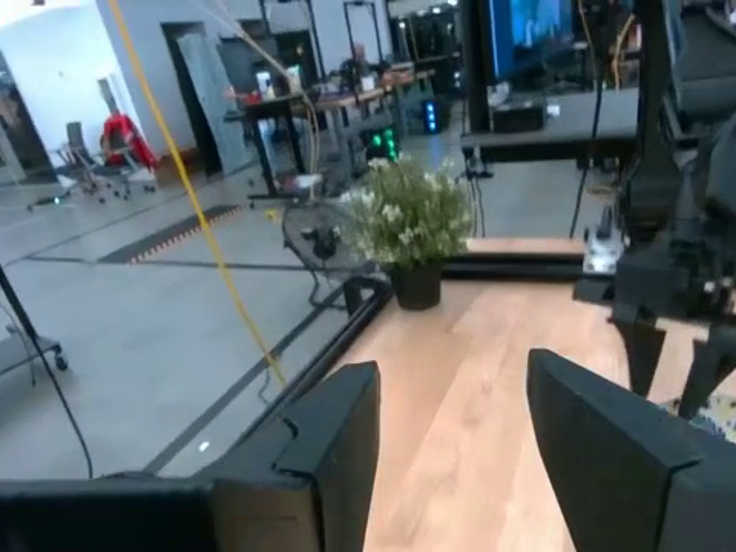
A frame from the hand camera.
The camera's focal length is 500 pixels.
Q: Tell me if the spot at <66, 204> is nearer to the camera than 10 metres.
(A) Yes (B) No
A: (A) Yes
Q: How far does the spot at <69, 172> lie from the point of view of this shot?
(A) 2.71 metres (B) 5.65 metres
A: (B) 5.65 metres
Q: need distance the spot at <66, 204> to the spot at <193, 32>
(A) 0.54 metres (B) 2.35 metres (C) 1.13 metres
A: (B) 2.35 metres
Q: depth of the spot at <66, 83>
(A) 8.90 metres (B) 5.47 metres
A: (B) 5.47 metres
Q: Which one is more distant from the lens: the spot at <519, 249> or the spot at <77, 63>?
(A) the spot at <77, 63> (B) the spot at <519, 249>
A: (A) the spot at <77, 63>
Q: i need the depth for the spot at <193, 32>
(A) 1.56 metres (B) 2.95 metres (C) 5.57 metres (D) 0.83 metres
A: (C) 5.57 metres
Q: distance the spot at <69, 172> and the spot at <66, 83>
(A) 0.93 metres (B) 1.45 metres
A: (A) 0.93 metres
